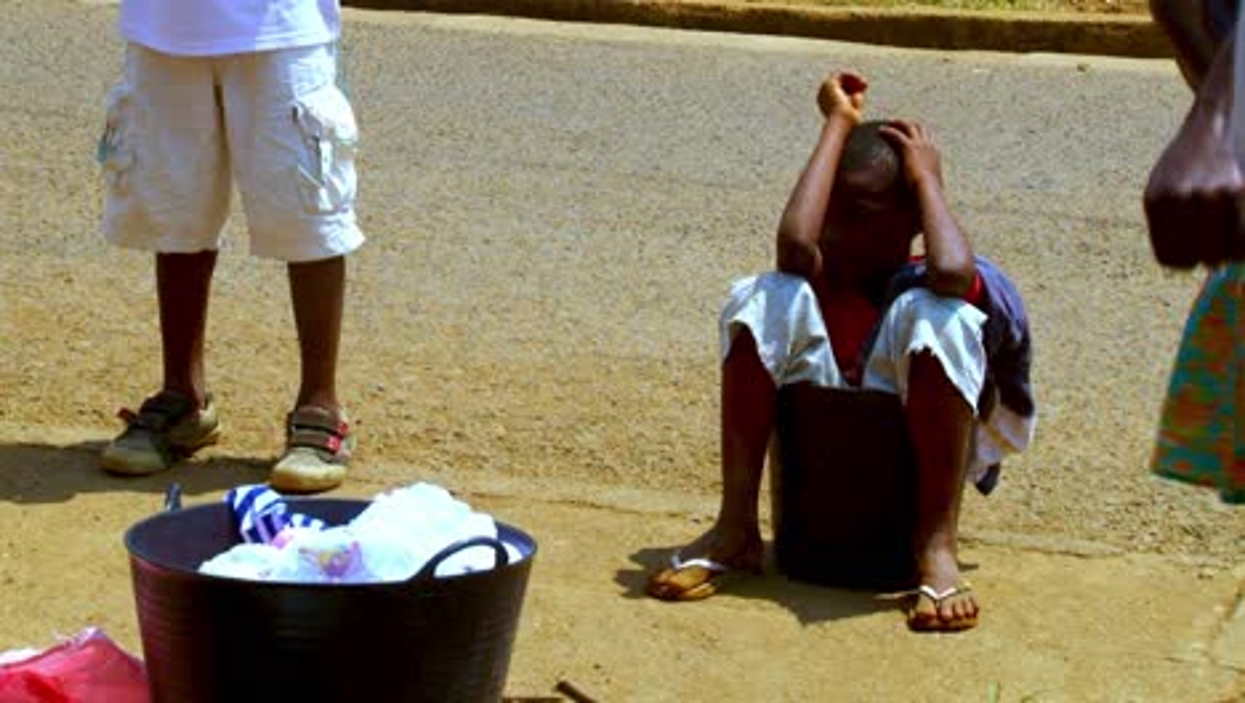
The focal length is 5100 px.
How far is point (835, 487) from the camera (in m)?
9.594
